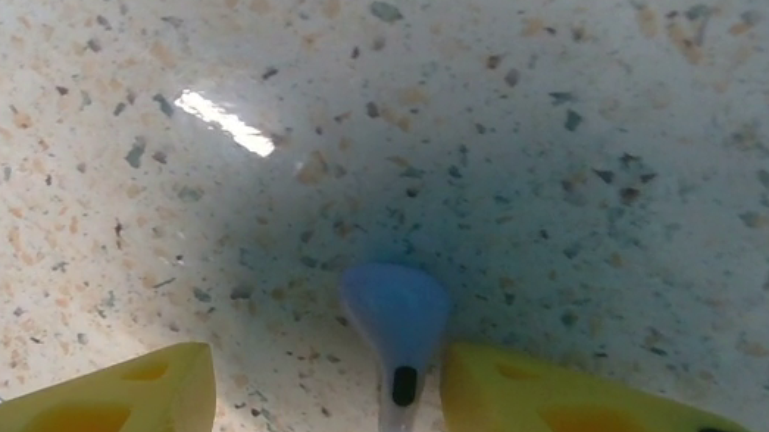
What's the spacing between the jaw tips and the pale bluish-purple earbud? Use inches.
0.7 inches

